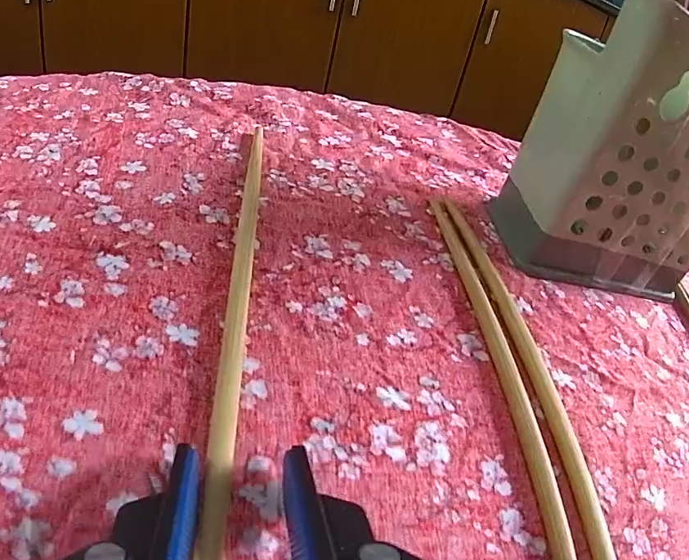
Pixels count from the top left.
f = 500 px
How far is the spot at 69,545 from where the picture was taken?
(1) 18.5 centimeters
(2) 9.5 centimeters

2

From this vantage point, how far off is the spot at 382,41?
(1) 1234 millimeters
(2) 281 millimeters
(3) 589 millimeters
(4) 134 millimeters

1

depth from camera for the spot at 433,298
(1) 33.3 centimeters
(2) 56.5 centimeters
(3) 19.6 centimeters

3

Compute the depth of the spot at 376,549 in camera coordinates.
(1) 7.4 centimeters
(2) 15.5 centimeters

1

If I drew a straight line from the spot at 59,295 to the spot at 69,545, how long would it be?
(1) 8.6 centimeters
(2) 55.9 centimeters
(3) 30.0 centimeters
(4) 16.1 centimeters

1

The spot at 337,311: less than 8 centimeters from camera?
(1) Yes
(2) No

2

